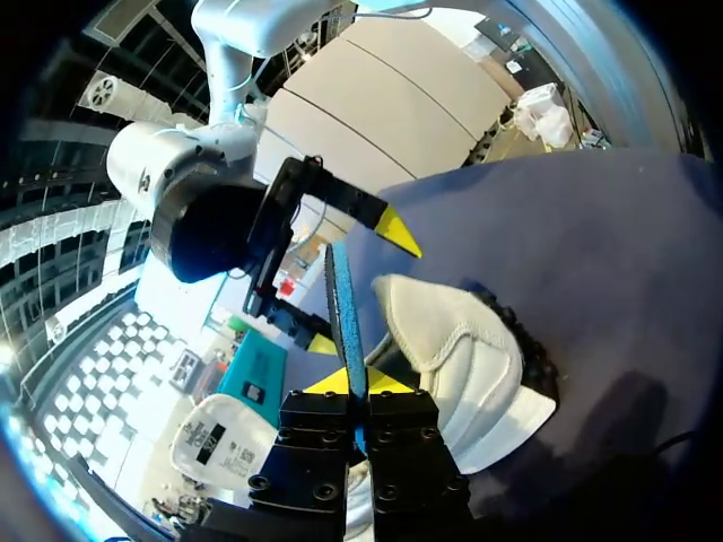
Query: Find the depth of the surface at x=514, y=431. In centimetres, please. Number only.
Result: 9.2
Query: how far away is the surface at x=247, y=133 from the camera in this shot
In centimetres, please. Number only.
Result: 26.2
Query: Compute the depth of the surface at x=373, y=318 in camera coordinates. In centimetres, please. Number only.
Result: 36.6
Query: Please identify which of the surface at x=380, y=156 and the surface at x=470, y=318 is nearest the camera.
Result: surface at x=470, y=318
